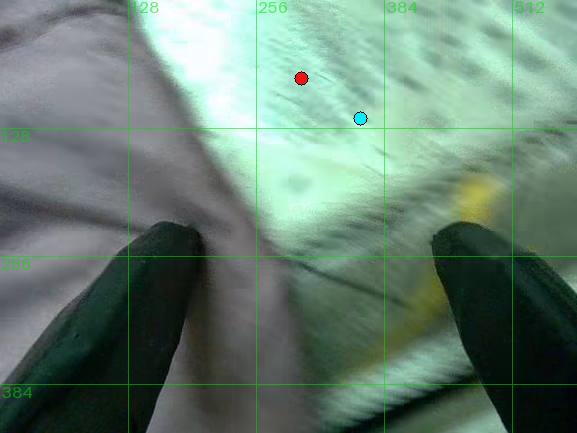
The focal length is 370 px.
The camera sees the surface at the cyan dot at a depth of 12.3 centimetres.
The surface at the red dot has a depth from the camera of 13.8 centimetres.
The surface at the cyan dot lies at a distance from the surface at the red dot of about 3.1 centimetres.
